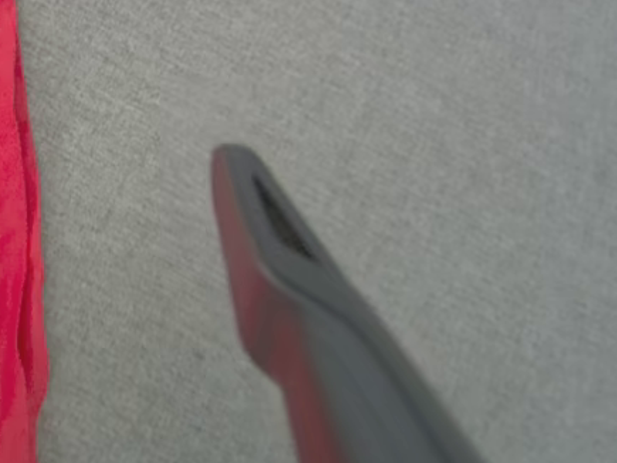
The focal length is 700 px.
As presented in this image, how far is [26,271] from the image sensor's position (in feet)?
0.678

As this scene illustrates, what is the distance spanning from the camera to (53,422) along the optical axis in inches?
8.18

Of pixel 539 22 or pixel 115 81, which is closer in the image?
pixel 115 81

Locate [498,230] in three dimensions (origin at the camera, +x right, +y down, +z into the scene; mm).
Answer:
(63, -2, 282)

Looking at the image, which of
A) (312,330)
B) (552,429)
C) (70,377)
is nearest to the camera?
(312,330)

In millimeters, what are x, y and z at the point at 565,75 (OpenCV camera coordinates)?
(96, -62, 309)

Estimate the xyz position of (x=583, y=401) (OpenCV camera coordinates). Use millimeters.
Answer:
(88, 55, 285)

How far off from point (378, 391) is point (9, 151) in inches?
6.64

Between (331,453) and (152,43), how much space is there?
0.190 metres

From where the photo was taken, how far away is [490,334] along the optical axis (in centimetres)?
27.4

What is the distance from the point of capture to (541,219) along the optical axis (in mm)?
291

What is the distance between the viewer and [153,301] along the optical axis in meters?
0.224

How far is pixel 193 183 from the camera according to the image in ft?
0.771

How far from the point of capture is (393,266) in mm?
262

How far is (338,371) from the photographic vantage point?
0.079 m

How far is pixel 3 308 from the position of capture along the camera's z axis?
0.202m

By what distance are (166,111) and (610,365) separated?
178 millimetres

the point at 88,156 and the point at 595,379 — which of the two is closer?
the point at 88,156

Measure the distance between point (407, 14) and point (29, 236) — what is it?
16.8 centimetres

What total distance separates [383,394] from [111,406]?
6.22 inches

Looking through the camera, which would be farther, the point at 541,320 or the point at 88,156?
the point at 541,320

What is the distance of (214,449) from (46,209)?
0.090 meters

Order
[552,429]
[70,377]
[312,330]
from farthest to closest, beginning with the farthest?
[552,429], [70,377], [312,330]
